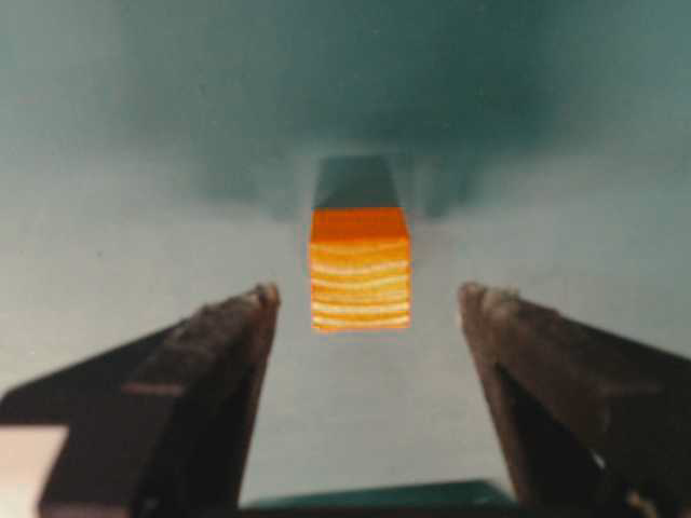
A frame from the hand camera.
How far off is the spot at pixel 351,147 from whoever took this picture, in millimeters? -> Approximately 178 mm.
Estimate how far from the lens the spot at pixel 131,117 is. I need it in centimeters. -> Approximately 17.2 cm.
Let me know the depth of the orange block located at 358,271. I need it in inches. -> Approximately 6.8 in.
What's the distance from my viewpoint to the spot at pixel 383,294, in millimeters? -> Approximately 174 mm.
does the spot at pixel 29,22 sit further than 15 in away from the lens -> No.
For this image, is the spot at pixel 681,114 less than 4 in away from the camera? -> No.
